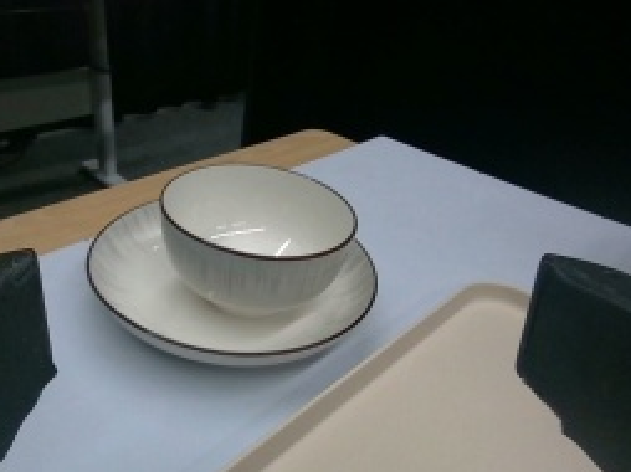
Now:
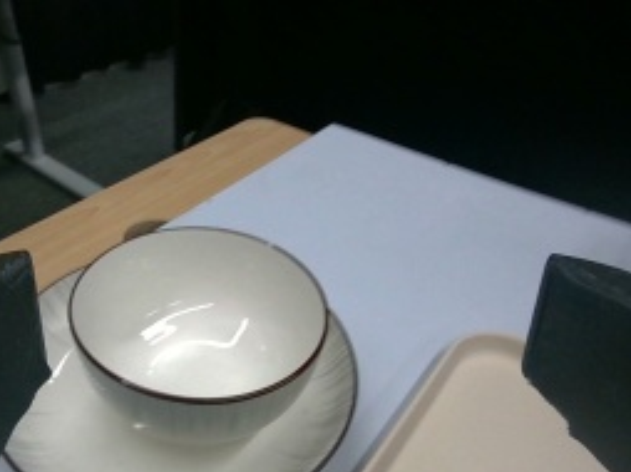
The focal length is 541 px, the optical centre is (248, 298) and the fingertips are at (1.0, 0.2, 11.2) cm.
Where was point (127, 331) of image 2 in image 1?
[203, 232]
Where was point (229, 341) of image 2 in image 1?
[275, 251]
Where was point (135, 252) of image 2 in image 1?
[206, 178]
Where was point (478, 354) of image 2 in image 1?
[481, 300]
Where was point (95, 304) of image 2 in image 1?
[179, 209]
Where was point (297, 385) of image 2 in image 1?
[328, 269]
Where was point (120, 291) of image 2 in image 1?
[195, 204]
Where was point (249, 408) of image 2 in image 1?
[289, 271]
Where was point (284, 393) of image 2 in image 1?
[317, 270]
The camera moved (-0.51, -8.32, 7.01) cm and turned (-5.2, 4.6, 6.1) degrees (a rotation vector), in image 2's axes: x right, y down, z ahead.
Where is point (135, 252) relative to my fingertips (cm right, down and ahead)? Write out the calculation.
In image 1: (206, 178)
Lens distortion: small
Without the rotation = (206, 178) rotated by (5.2, -4.6, -6.1) degrees = (145, 132)
Shift in y = 132 - 252 = -120 px
Pixels from centre = 132 - 298 = -166 px
Depth = (focal length × move down - pixels from centre × move ahead) / shift = (541 × (-8.32) - (-166) × 7.01) / (-120) = (-4501.12 - (-1163.66)) / (-120) = -3337.46 / (-120) = 27.8 cm
Right of the camera = (x - centre x) × depth / focal length = (135 - 248) × 27.8 / 541 = -5.8 cm
Down from the camera = (y - centre y) × depth / focal length = (252 - 298) × 27.8 / 541 = -2.4 cm
Offset = (right, down, depth) - fingertips = (-5.8, -2.4, 27.8) - (1.0, 0.2, 11.2) = (-6.8, -2.6, 16.6) cm
Between the fingers? no
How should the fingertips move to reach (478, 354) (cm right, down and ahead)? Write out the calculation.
In image 1: (481, 300)
Lens distortion: small
Without the rotation = (481, 300) rotated by (5.2, -4.6, -6.1) degrees = (429, 230)
Shift in y = 230 - 354 = -124 px
Pixels from centre = 230 - 298 = -68 px
Depth = (focal length × move down - pixels from centre × move ahead) / shift = (541 × (-8.32) - (-68) × 7.01) / (-124) = (-4501.12 - (-476.68)) / (-124) = -4024.44 / (-124) = 32.5 cm
Right of the camera = (x - centre x) × depth / focal length = (478 - 248) × 32.5 / 541 = 13.8 cm
Down from the camera = (y - centre y) × depth / focal length = (354 - 298) × 32.5 / 541 = 3.4 cm
Offset = (right, down, depth) - fingertips = (13.8, 3.4, 32.5) - (1.0, 0.2, 11.2) = (12.8, 3.2, 21.3) cm
Between the fingers? no
